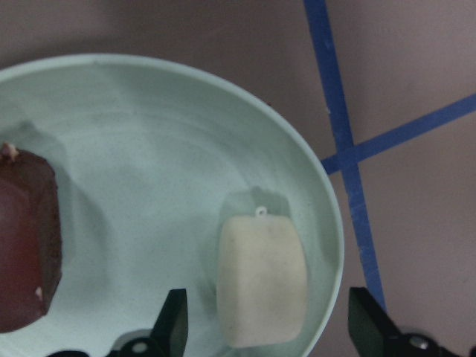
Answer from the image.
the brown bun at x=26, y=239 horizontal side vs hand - Left.
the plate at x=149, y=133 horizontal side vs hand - Left.
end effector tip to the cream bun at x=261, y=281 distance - 2.0cm.
